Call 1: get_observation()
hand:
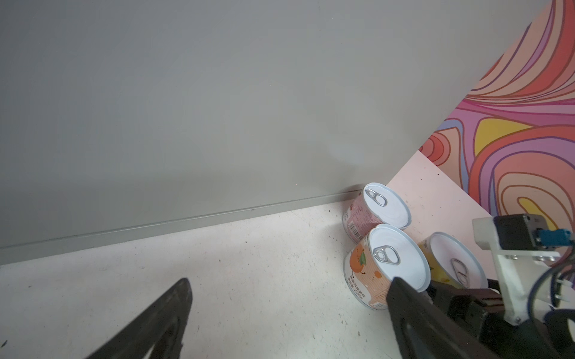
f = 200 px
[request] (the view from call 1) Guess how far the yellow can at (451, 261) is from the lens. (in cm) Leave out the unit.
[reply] 26.2
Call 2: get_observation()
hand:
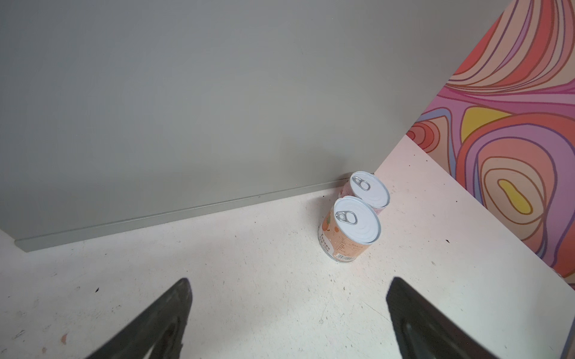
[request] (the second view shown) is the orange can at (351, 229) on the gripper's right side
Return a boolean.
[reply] True
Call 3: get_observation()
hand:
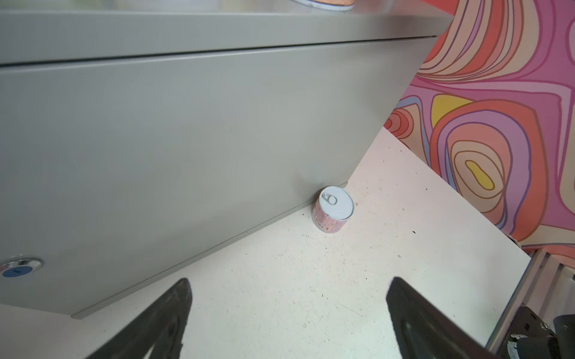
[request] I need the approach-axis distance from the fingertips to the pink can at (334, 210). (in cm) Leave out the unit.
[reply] 27.0
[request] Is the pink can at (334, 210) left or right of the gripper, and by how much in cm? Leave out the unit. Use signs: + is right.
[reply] 9.5
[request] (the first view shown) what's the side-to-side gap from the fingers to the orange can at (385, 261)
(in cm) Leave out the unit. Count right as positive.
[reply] 10.7
